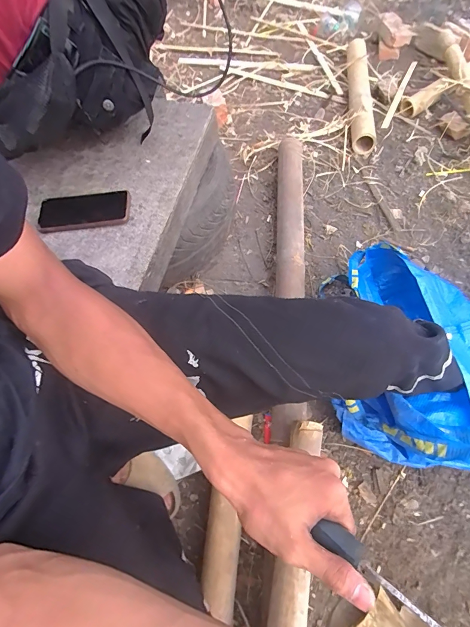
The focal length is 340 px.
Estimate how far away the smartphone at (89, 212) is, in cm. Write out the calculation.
Opposite edges: (38, 217), (130, 206)
Actual size across the line of sight ≈ 16.9 cm
Size in pixels = √((130 − 38)² + (217 − 206)²) = 93 px
Distance from the camera = focal length × actual size / size in pixels = 340 × 16.9 / 93 = 61.8 cm
